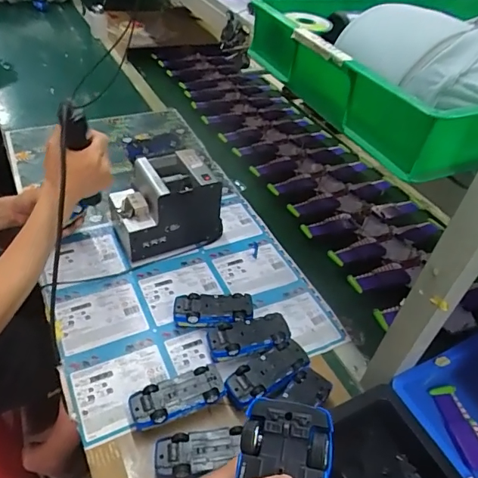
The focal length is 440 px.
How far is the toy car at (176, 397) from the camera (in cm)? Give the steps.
Opposite edges: (130, 413), (222, 380)
Actual span ≈ 13.8 cm
Apparent span = √((222 − 130)² + (413 − 380)²) = 98 px
Distance = focal length × actual span ÷ apparent span = 440 × 13.8 ÷ 98 = 62.0 cm
